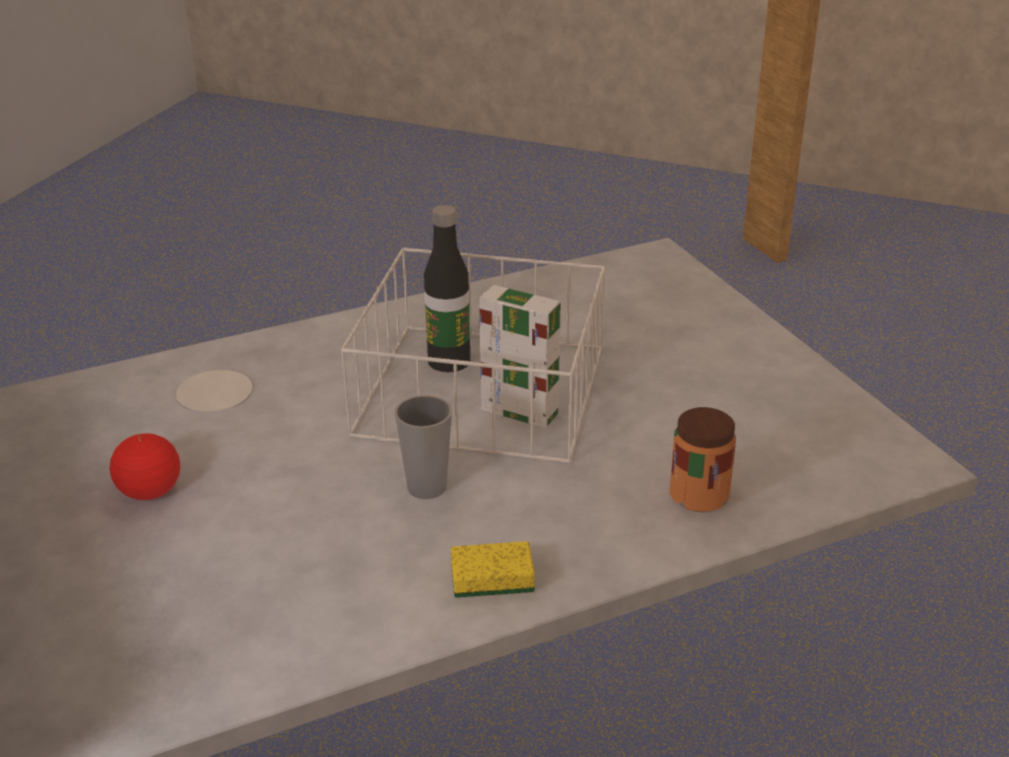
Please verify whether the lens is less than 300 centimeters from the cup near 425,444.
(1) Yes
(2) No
1
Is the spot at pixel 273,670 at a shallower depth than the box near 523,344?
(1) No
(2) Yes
2
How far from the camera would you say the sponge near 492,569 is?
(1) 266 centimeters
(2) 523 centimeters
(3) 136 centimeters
3
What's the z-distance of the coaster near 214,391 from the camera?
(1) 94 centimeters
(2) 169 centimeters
2
